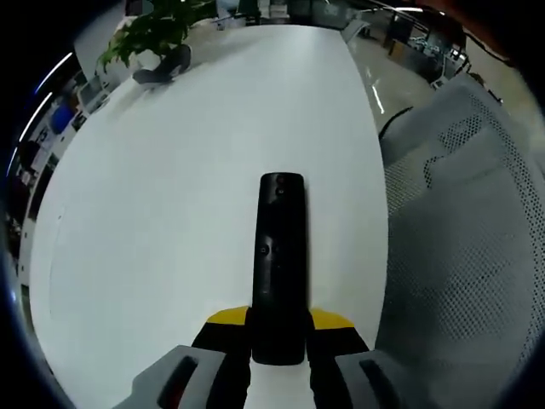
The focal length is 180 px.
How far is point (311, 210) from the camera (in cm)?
15.7
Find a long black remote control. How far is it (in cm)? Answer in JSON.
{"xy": [278, 311], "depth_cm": 10.6}
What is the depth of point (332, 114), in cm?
20.9
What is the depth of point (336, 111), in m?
0.21
